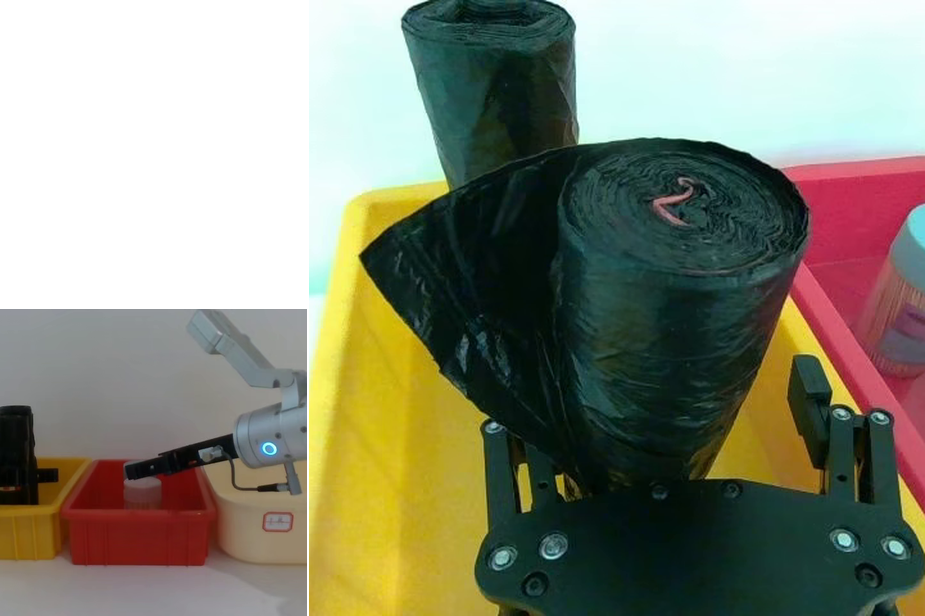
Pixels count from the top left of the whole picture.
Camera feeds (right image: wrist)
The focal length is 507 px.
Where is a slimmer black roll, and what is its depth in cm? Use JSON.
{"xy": [491, 77], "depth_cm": 14.0}
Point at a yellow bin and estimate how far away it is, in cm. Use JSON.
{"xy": [349, 257], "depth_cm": 20.5}
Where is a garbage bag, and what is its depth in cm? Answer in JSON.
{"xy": [670, 296], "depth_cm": 8.0}
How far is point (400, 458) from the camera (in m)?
0.214
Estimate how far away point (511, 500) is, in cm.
12.5
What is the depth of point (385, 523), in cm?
18.6
